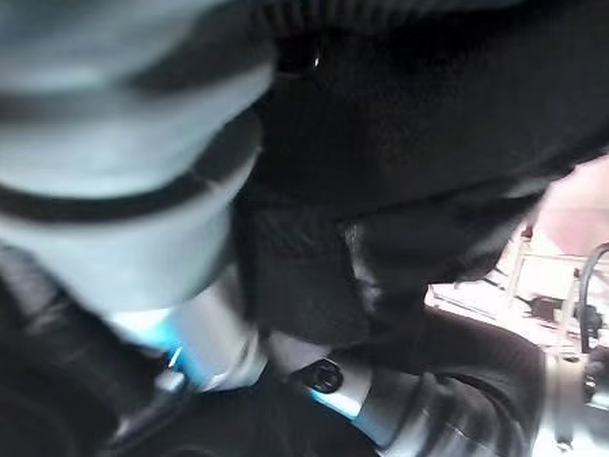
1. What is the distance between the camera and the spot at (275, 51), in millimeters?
69 mm.
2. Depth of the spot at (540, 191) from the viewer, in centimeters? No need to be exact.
9 cm.
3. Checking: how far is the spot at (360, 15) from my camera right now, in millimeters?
70 mm.
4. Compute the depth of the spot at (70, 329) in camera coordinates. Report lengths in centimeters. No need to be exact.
9 cm.
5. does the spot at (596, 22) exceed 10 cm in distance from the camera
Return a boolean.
False
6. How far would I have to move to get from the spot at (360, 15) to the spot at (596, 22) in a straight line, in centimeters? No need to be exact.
4 cm.
